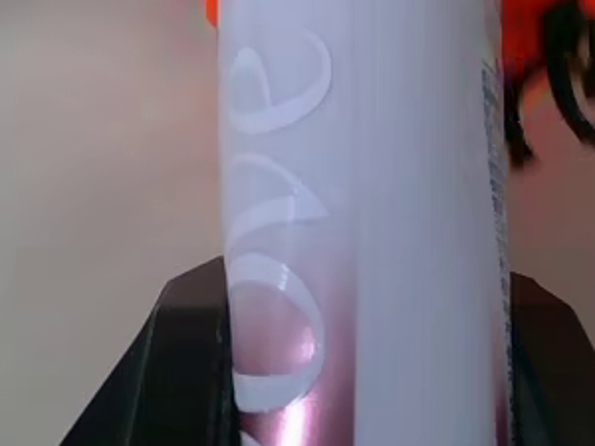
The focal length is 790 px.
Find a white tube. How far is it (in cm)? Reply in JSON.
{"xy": [363, 165], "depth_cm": 6.7}
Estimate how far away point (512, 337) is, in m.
0.072
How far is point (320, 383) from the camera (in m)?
0.062
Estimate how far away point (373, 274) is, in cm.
6.4
